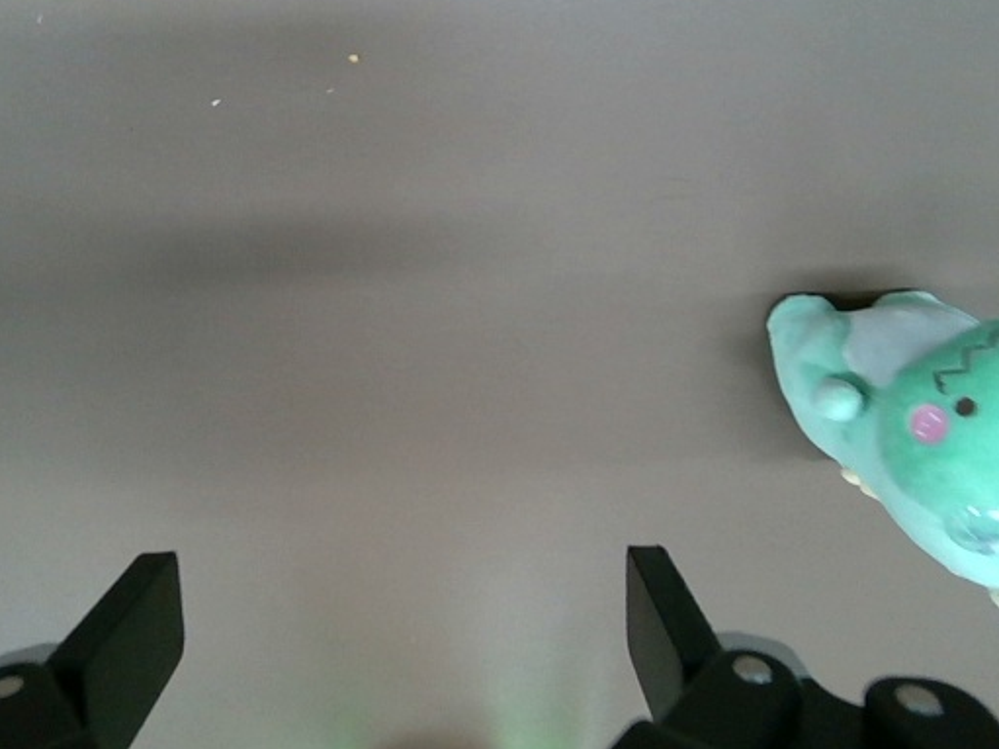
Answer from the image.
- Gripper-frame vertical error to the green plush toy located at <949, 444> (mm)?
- 28 millimeters down
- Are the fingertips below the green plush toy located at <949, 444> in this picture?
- Yes
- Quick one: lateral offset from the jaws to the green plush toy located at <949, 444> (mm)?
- 228 millimeters to the right
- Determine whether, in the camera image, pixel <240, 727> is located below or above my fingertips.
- Below
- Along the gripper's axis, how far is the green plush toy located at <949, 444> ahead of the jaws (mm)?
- Approx. 159 millimeters
